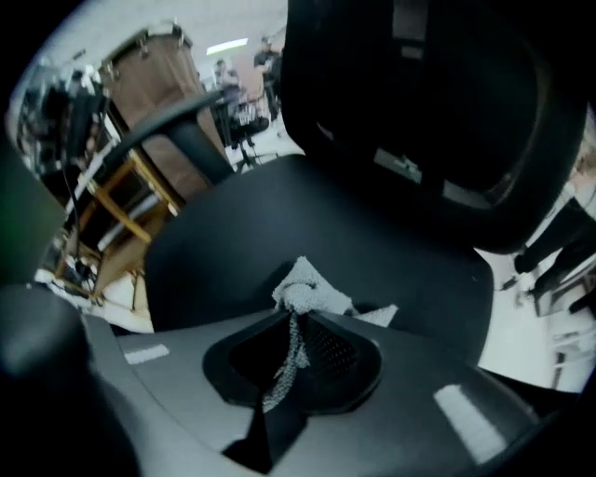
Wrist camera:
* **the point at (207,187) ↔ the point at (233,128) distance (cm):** 60.5
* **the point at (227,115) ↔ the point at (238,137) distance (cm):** 18.3
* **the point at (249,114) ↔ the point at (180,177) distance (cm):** 75.4
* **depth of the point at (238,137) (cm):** 88.6
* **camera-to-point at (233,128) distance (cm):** 81.4
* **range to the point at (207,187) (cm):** 58.8
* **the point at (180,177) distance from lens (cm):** 46.7
